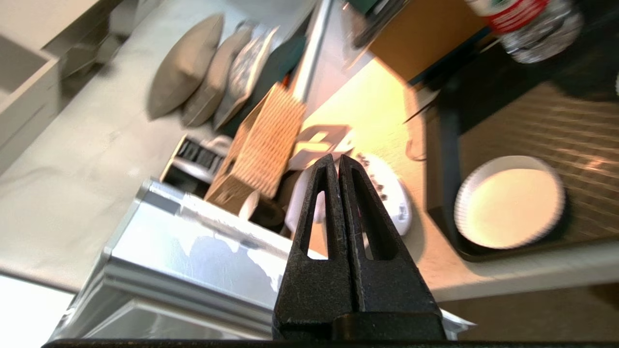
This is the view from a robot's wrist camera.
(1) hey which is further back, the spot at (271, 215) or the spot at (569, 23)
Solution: the spot at (271, 215)
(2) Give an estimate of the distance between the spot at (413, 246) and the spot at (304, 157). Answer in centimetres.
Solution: 43.7 centimeters
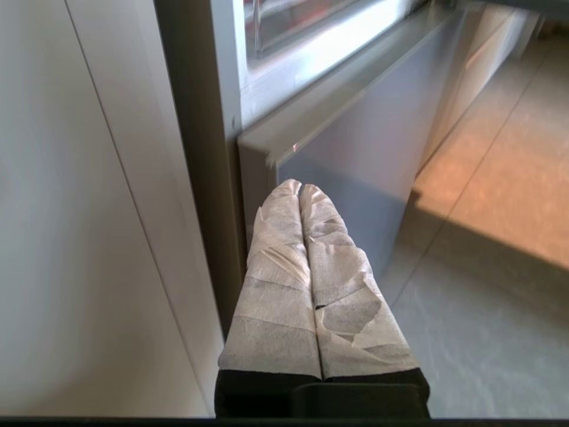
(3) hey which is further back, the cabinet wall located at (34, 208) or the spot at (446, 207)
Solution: the spot at (446, 207)
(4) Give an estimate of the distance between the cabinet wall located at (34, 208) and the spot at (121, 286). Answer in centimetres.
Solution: 13.7 centimeters
